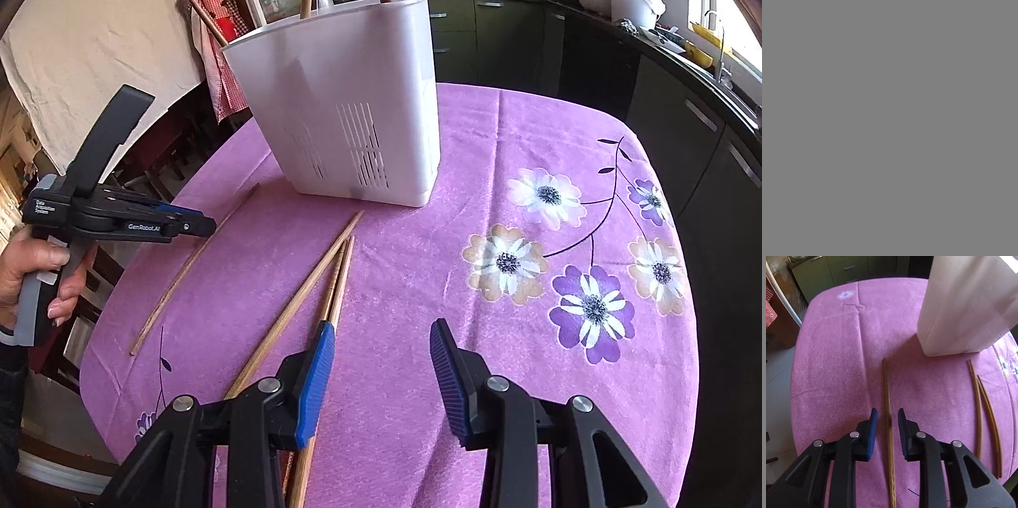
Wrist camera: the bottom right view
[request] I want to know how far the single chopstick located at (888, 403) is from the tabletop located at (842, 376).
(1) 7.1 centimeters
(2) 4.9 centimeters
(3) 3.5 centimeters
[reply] 1
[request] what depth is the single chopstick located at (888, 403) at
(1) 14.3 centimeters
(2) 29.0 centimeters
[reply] 1
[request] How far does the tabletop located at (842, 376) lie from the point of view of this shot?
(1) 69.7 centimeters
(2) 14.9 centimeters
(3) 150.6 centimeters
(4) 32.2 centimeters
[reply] 2
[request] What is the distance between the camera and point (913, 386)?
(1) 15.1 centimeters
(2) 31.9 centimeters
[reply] 1
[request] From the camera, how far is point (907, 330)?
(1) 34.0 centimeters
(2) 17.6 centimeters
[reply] 2
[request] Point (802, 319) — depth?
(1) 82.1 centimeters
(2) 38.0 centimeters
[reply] 1
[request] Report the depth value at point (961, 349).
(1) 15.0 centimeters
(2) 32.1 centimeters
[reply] 1
